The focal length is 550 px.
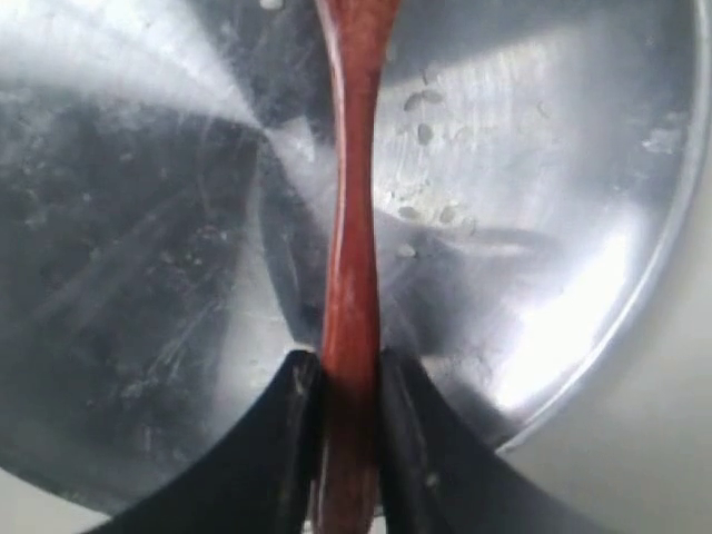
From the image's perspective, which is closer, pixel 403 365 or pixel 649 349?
pixel 403 365

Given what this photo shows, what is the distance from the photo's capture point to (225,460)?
0.075 metres

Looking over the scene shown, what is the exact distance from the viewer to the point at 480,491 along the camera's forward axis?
2.69 inches

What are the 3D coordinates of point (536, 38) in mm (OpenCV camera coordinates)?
(44, -49, 133)

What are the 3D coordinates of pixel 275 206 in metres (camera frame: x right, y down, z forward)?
(-0.020, -0.010, 0.138)

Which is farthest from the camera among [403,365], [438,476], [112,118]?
[112,118]

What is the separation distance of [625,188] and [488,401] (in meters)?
0.066

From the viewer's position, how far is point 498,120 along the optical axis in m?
0.137

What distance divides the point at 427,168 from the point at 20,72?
0.098 m

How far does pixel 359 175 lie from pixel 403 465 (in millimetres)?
57

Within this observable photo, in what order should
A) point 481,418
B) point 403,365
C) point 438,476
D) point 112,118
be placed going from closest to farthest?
point 438,476, point 403,365, point 112,118, point 481,418

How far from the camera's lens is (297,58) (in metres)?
0.131

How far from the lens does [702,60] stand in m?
0.127

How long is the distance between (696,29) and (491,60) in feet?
0.149

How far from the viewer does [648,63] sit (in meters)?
0.129

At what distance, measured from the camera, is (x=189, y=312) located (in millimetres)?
143

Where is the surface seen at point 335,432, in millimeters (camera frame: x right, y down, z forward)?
(-4, 36, 104)

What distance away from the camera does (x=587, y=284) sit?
14.4 cm

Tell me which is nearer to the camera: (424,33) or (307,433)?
(307,433)

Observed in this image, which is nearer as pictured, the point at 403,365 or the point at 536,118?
the point at 403,365

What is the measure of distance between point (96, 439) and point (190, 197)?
0.070 metres

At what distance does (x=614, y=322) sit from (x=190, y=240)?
11.2cm

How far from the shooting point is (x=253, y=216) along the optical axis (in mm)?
139
